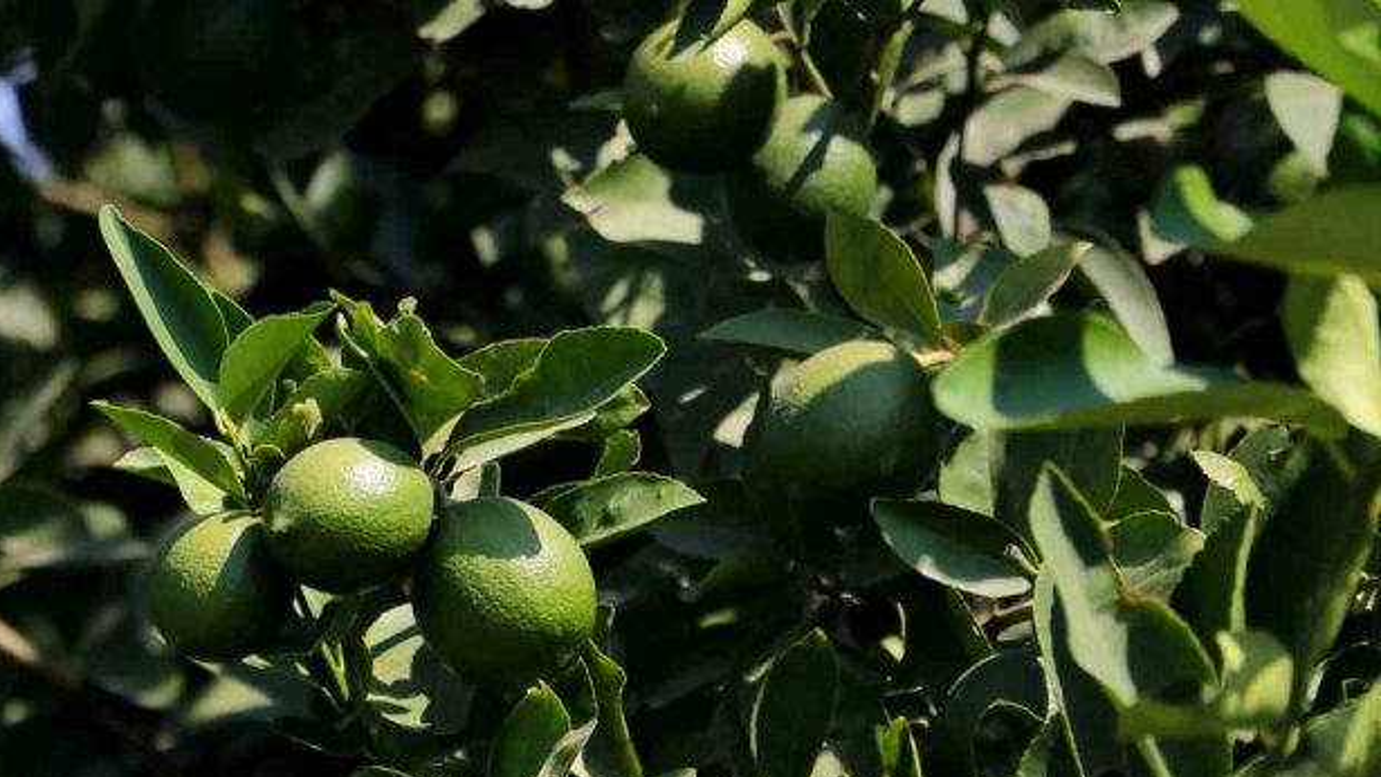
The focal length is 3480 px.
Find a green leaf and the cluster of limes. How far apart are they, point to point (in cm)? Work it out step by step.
Green leaf: at (1101, 382), depth ≈ 72.2 cm
Cluster of limes: at (367, 542), depth ≈ 93.4 cm
Gap in the image plane ≈ 15.6 cm
Depth gap = 93.4 - 72.2 = 21.2 cm
Distance = √(gap in the image plane² + depth gap²) = √(15.6² + 21.2²) = 26.3 cm
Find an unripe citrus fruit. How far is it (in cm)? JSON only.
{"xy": [504, 593], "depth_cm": 94.1}
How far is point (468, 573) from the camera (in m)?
0.945
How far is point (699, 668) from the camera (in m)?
1.118
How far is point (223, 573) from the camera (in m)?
0.961
